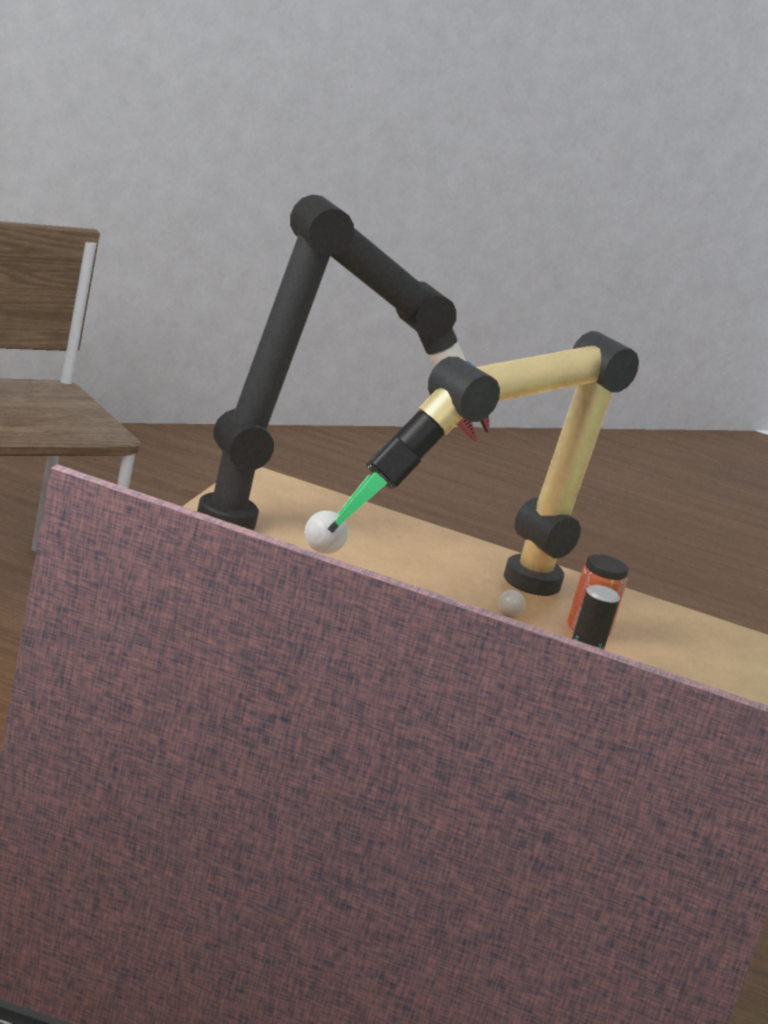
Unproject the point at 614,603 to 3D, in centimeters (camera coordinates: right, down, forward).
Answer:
(35.2, 14.0, 267.1)

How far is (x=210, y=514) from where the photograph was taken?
9.513ft

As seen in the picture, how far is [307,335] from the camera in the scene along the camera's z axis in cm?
576.7

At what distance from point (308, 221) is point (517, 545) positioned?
2692 millimetres

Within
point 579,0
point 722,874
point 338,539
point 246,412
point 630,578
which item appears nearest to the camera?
point 722,874

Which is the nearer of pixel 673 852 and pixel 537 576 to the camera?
pixel 673 852

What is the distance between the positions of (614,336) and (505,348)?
508mm

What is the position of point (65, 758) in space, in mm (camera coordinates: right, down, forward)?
(-461, 357, 2534)

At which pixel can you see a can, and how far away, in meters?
(596,616), 2.674 meters

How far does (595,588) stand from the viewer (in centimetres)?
269.2

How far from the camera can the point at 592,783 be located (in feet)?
7.558

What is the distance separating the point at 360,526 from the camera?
10.092 ft

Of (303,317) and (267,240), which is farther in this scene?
(267,240)

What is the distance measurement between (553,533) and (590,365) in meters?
0.295

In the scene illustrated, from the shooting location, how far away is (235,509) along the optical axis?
2.914 meters

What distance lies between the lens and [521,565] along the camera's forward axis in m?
2.984

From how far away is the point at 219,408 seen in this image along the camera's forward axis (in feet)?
18.703

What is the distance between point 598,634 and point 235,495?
652mm
